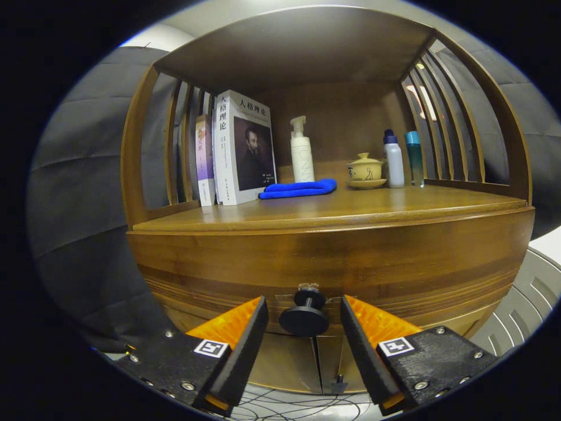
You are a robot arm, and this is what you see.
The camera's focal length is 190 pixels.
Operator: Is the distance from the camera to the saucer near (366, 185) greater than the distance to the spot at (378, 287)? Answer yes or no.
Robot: Yes
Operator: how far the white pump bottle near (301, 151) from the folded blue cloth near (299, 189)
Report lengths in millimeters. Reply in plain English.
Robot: The white pump bottle near (301, 151) and the folded blue cloth near (299, 189) are 104 mm apart.
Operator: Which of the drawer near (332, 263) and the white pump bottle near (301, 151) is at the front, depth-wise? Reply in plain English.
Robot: Of the drawer near (332, 263) and the white pump bottle near (301, 151), the one in front from the camera's view is the drawer.
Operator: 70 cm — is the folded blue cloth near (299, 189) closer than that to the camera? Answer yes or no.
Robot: Yes
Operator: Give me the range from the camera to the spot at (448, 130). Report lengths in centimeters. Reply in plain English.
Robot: Measured from the camera, the spot at (448, 130) is 22.1 cm away.
